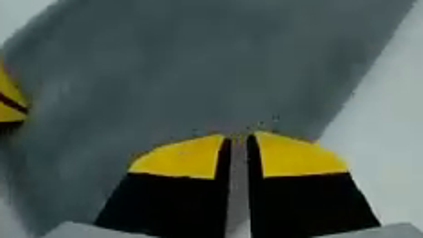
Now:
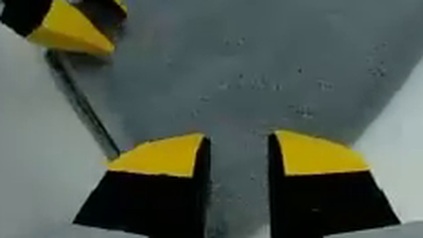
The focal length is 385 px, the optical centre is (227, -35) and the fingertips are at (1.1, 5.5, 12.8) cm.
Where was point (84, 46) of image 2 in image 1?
out of view
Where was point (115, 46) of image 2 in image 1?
[26, 112]
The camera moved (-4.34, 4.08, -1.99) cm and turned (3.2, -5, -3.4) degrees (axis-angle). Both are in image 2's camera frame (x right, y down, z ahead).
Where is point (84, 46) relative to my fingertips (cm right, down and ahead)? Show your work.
Match in image 1: out of view, so can't triangulate
Depth ≈ 19.1 cm
Right of the camera ≈ -7.6 cm
Down from the camera ≈ 4.3 cm
From the fingertips = (right, down, depth) − fingertips = (-7.6, 4.3, 19.1) − (1.1, 5.5, 12.8) = (-8.7, -1.2, 6.3) cm
Would closing now pinch that exact spot? no
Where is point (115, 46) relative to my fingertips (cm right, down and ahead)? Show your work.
Match in image 1: (26, 112)
Lens distortion: too large to triangulate
Depth ≈ 21.9 cm
Right of the camera ≈ -6.7 cm
Down from the camera ≈ 4.8 cm
From the fingertips = (right, down, depth) − fingertips = (-6.7, 4.8, 21.9) − (1.1, 5.5, 12.8) = (-7.8, -0.7, 9.1) cm
Would closing now pinch that exact spot? no
